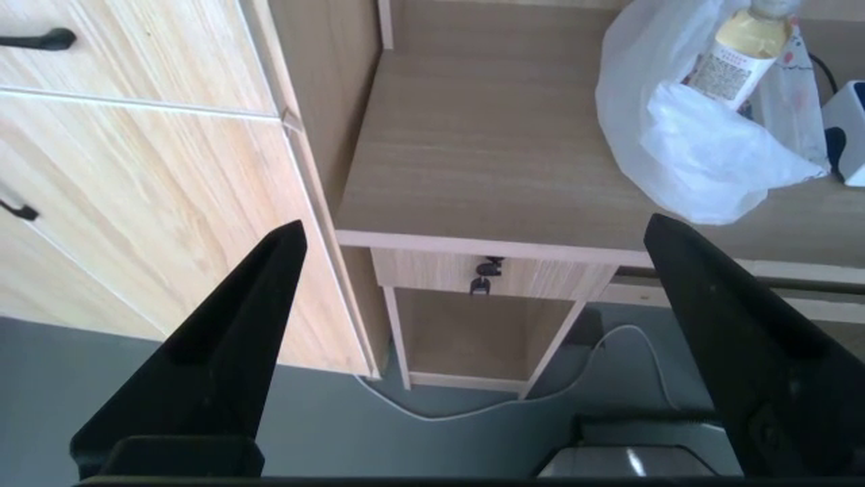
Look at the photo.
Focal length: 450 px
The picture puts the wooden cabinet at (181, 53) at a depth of 37.4 centimetres.
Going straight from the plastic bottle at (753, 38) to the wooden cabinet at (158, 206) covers 70.1 centimetres.
